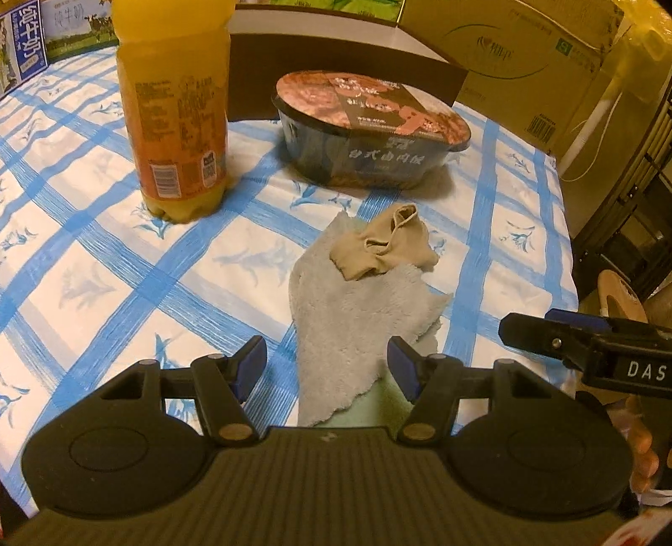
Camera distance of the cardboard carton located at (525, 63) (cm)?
41.3 cm
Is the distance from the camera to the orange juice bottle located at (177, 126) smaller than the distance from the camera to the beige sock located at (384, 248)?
Yep
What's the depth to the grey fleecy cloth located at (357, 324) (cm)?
20.2 cm
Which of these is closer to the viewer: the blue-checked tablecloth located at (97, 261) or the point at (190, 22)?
The point at (190, 22)
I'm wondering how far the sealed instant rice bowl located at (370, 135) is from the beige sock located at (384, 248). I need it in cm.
9.6 cm
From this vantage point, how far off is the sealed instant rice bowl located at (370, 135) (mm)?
246 mm
